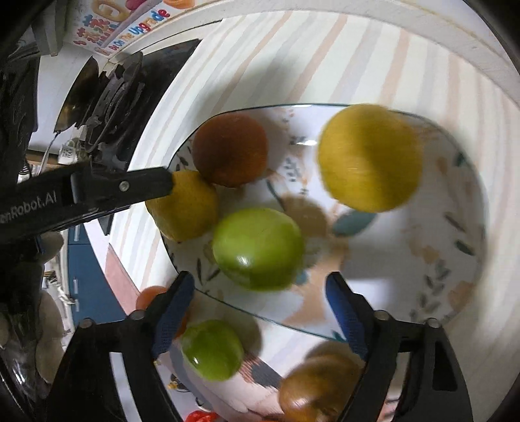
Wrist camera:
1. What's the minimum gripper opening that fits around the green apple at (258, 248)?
Around 6 cm, I'd say.
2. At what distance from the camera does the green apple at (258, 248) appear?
11 cm from the camera.
